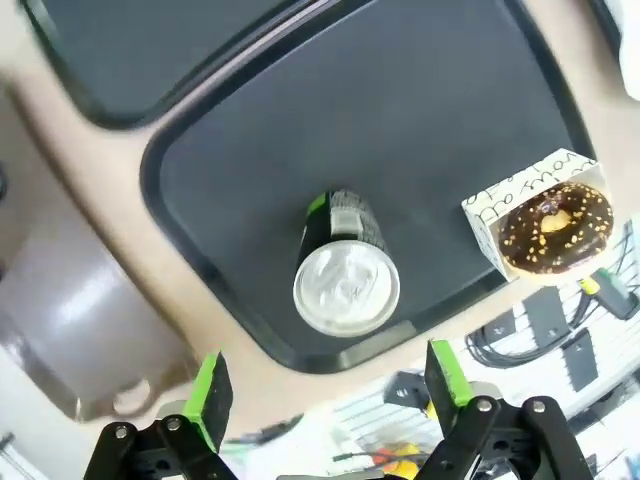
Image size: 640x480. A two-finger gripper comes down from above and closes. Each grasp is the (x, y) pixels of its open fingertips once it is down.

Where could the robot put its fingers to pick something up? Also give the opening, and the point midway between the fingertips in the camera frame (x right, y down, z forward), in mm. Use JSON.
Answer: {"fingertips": [[278, 270], [409, 259]], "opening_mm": 74, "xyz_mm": [14, 11, 201]}

